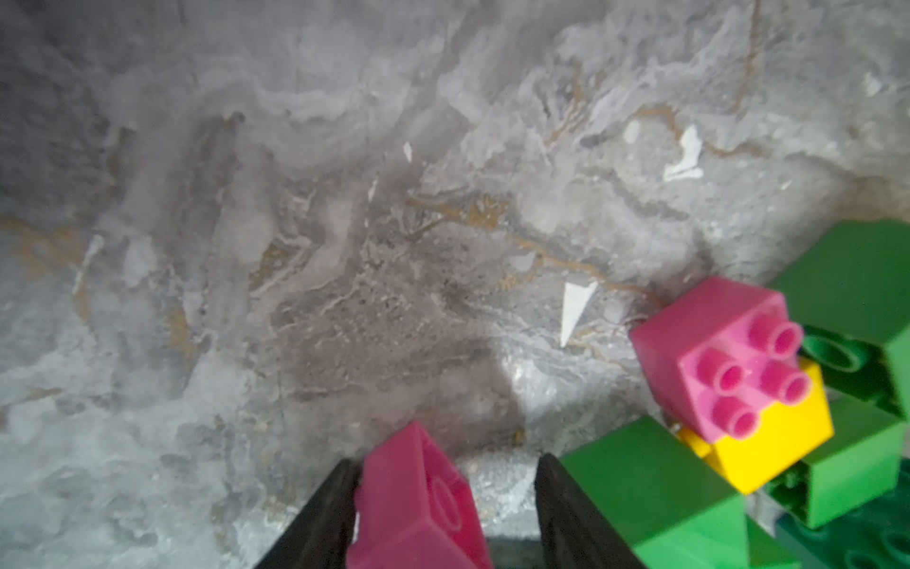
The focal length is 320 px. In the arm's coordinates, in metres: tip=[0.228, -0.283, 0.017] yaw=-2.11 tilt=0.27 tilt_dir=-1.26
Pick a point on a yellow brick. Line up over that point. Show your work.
Yellow brick: at (794, 429)
Going straight down, the gripper lands at: (441, 475)
Gap right in the image ≈ 0.113 m
Gap up in the image ≈ 0.008 m
Image right, in the arm's axes = (cos(yaw), sin(yaw)) = (cos(-2.11), sin(-2.11)) = (-0.513, -0.858)
Image up, in the arm's axes = (-sin(yaw), cos(yaw)) = (0.858, -0.513)
Move = gap right · image right + gap up · image up = 0.113 · (-0.513, -0.858) + 0.008 · (0.858, -0.513) = (-0.051, -0.101) m
Target = tip + move = (0.228, -0.283) + (-0.051, -0.101) = (0.177, -0.384) m
Distance to move = √((-0.051)² + (-0.101)²) = 0.113 m
Lined up before moving (within 0.02 m)? 0.113 ≥ 0.02, so no
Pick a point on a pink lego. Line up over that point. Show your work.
Pink lego: at (715, 348)
Going straight down, the gripper lands at: (441, 475)
Gap right in the image ≈ 0.071 m
Gap up in the image ≈ 0.039 m
Image right, in the arm's axes = (cos(yaw), sin(yaw)) = (cos(-2.11), sin(-2.11)) = (-0.513, -0.858)
Image up, in the arm's axes = (-sin(yaw), cos(yaw)) = (0.858, -0.513)
Move = gap right · image right + gap up · image up = 0.071 · (-0.513, -0.858) + 0.039 · (0.858, -0.513) = (-0.003, -0.081) m
Target = tip + move = (0.228, -0.283) + (-0.003, -0.081) = (0.225, -0.364) m
Distance to move = √((-0.003)² + (-0.081)²) = 0.081 m
Lined up before moving (within 0.02 m)? 0.081 ≥ 0.02, so no
